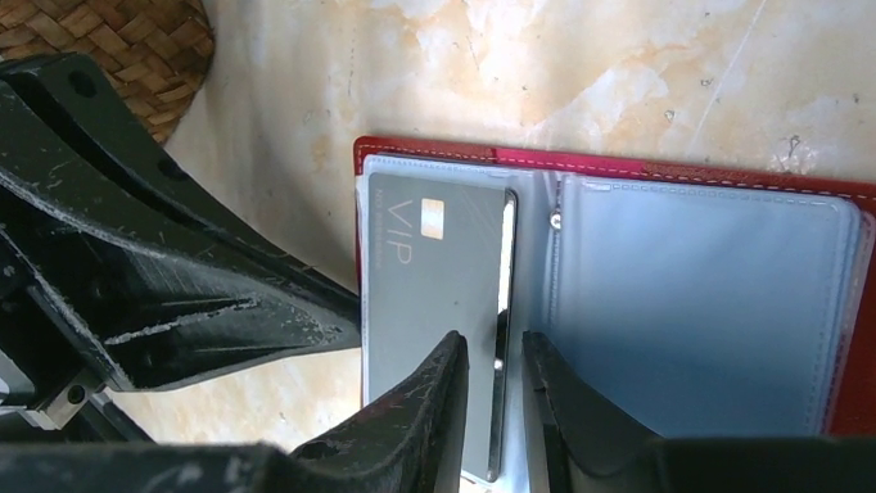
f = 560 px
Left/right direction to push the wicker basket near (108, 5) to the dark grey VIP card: right.
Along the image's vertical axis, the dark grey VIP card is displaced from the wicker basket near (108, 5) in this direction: down.
